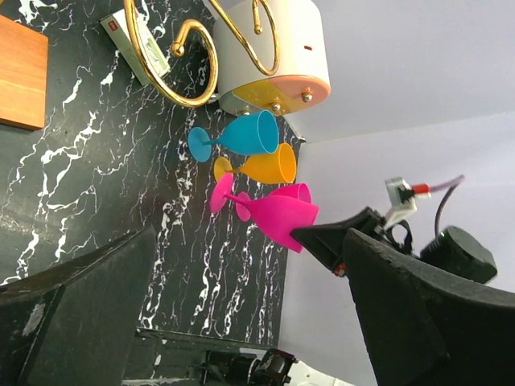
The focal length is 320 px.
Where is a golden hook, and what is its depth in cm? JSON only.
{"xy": [190, 24], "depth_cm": 14.7}
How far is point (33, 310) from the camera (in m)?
0.068
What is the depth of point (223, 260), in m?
0.708
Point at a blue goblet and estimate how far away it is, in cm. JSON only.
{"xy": [251, 134], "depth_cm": 56.2}
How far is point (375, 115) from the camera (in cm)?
102.7
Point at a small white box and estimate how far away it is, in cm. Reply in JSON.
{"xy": [115, 23], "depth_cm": 47.7}
